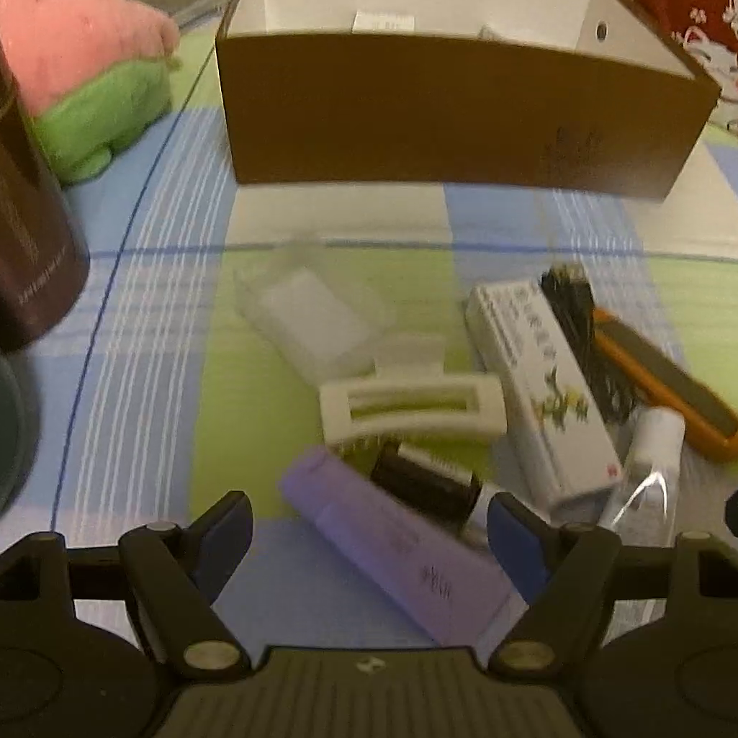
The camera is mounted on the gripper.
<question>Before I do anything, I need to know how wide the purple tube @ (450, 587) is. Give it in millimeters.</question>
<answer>34 mm</answer>
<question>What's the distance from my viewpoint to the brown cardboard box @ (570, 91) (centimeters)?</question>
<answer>29.0 cm</answer>
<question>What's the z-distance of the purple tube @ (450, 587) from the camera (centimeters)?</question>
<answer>21.2 cm</answer>
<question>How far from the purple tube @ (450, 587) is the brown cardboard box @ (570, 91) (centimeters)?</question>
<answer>29.5 cm</answer>
